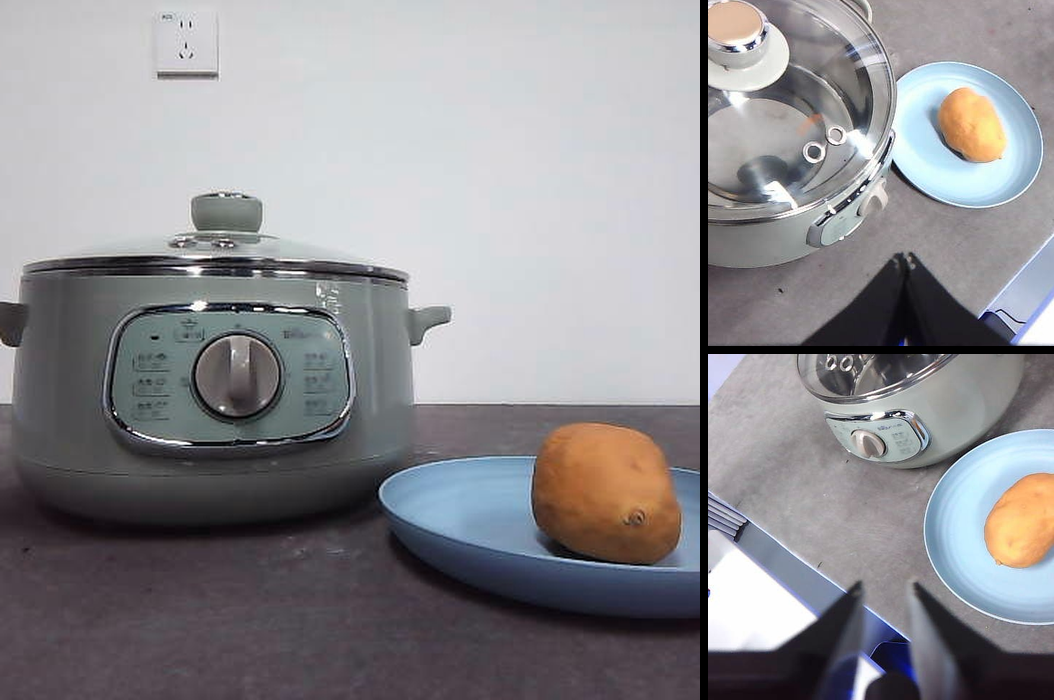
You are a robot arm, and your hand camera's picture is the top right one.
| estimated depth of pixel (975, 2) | 619 mm |
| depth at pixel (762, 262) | 361 mm |
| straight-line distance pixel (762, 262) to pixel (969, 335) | 308 mm |
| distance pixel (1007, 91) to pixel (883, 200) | 269 mm |
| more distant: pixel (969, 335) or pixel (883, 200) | pixel (883, 200) |
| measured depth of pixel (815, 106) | 422 mm |
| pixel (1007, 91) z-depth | 530 mm |
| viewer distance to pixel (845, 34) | 389 mm |
